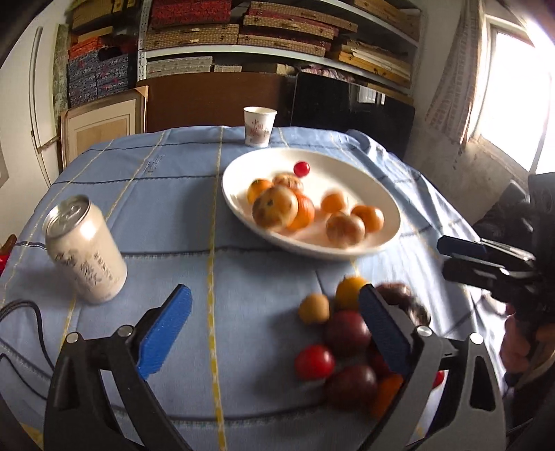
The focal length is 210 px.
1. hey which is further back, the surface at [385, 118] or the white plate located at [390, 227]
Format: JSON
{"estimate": "surface at [385, 118]"}
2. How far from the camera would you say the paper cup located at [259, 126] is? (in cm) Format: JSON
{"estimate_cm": 41.4}
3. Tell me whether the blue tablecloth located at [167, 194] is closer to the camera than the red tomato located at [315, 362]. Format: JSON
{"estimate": false}
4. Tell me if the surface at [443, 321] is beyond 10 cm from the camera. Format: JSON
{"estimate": true}
